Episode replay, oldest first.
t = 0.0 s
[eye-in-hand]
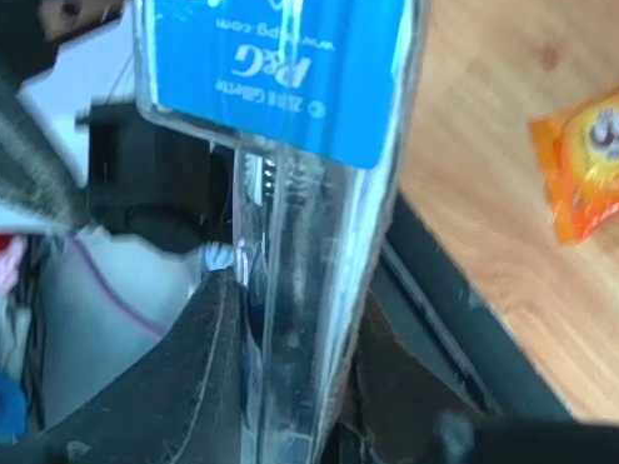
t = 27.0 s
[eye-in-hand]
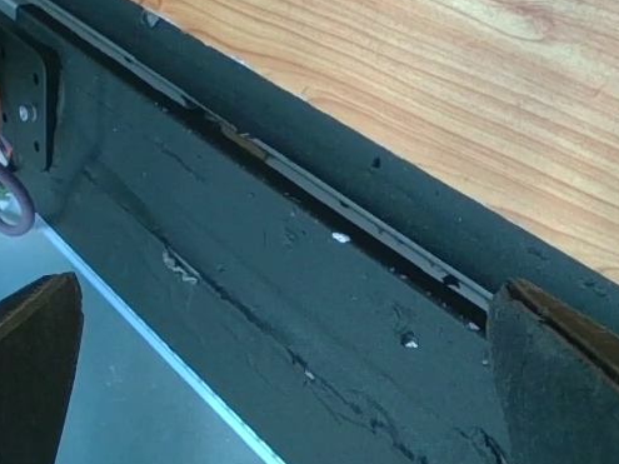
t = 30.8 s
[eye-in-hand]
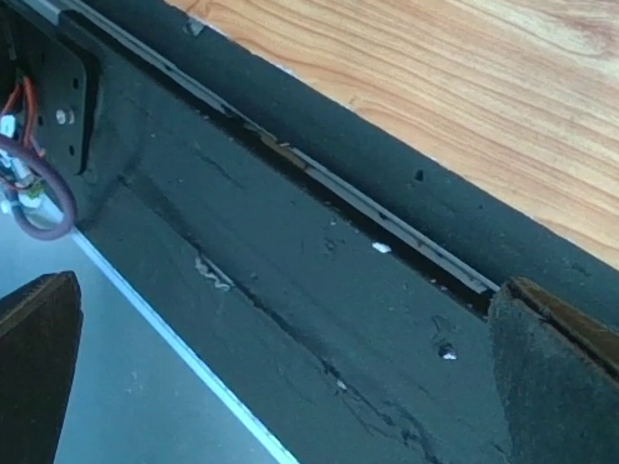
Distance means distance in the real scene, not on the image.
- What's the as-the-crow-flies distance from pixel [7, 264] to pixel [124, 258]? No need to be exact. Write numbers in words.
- eight inches
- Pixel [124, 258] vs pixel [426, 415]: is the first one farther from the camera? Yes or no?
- yes
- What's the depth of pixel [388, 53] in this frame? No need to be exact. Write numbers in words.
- eleven inches
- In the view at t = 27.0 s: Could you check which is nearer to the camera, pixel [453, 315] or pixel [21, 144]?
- pixel [453, 315]
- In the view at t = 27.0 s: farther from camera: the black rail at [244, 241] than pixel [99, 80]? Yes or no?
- no
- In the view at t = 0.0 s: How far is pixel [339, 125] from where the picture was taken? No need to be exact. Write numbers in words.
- three inches
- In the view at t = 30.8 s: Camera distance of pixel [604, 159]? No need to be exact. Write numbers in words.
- nine inches
